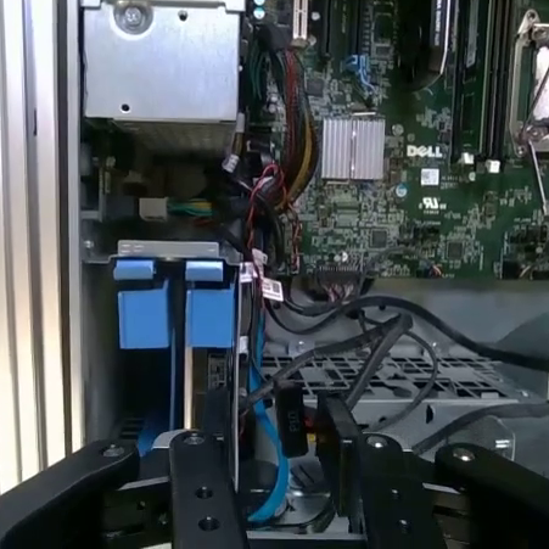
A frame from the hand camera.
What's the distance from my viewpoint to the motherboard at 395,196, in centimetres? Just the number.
34.6
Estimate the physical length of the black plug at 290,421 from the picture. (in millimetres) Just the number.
25
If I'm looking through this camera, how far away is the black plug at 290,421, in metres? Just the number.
0.163
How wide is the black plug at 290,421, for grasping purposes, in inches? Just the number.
0.4
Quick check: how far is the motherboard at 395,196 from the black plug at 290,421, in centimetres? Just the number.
23.1
